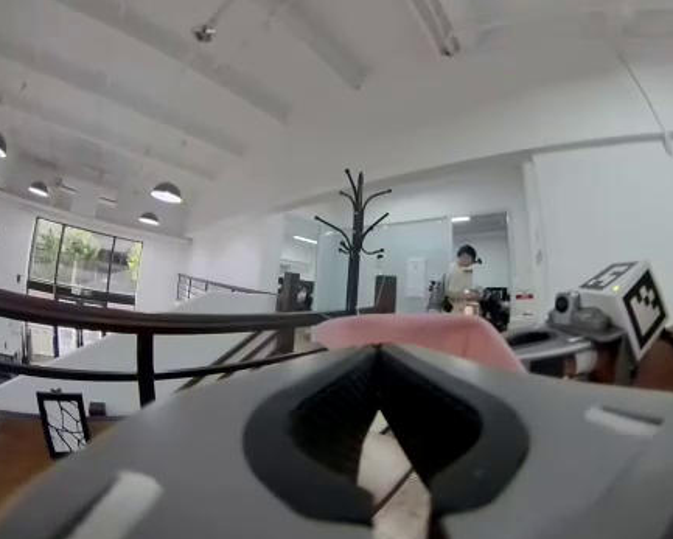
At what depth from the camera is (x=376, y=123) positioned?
2124mm

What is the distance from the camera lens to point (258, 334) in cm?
268.7

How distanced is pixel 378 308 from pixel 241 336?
1.585 metres

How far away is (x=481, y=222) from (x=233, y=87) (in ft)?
14.507

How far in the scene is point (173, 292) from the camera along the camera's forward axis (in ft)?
20.562

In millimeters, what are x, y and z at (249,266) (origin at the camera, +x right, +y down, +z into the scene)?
(-1485, -32, 3963)

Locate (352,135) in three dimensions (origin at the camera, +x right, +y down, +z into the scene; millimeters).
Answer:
(145, -1491, 2344)

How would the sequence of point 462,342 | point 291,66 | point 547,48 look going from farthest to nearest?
point 291,66 > point 547,48 > point 462,342

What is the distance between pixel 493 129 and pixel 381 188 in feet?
3.846

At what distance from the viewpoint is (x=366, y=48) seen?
1.858m

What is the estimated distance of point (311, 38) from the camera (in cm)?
172.1

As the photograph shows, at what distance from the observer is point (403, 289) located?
12.505 ft

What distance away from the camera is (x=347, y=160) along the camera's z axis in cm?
234.2

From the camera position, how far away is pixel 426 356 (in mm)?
95

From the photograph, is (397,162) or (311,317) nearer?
(311,317)

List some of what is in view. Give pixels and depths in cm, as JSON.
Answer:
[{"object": "cloth", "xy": [415, 330], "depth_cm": 18.2}]

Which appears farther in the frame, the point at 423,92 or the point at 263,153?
the point at 263,153

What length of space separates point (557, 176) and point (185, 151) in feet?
18.750
